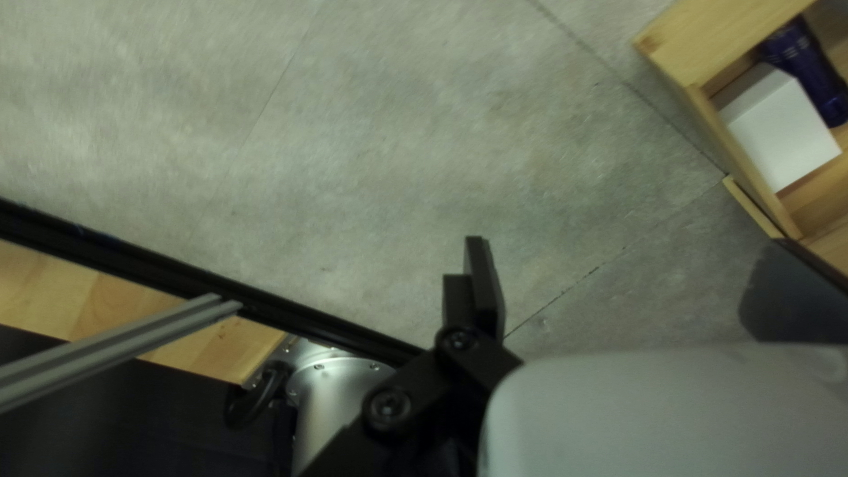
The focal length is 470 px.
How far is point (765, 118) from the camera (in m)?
0.26
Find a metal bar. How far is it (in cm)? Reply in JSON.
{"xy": [63, 365], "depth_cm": 28.9}
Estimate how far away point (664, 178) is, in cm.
35.8
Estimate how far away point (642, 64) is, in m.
0.29
